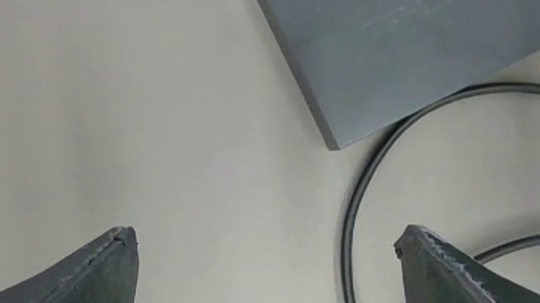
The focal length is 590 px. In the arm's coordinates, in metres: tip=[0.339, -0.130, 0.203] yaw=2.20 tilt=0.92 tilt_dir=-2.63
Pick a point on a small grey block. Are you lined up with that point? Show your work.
Small grey block: at (415, 9)
Where the gripper would land if lowered vertically: (222, 213)
Offset right in the picture: about 0.103 m
Offset up in the picture: about 0.111 m
Picture right, in the arm's axes = (cos(yaw), sin(yaw)) = (cos(2.20), sin(2.20)) = (-0.589, 0.808)
Picture up, in the arm's axes = (-sin(yaw), cos(yaw)) = (-0.808, -0.589)
Move = offset right * picture right + offset up * picture up = 0.103 * (-0.589, 0.808) + 0.111 * (-0.808, -0.589) = (-0.150, 0.018) m
Target = tip + move = (0.339, -0.130) + (-0.150, 0.018) = (0.189, -0.112) m
Length of the move = sqrt((-0.150)^2 + 0.018^2) = 0.151 m
Lined up (within 0.02 m)? 0.151 >= 0.02, so no
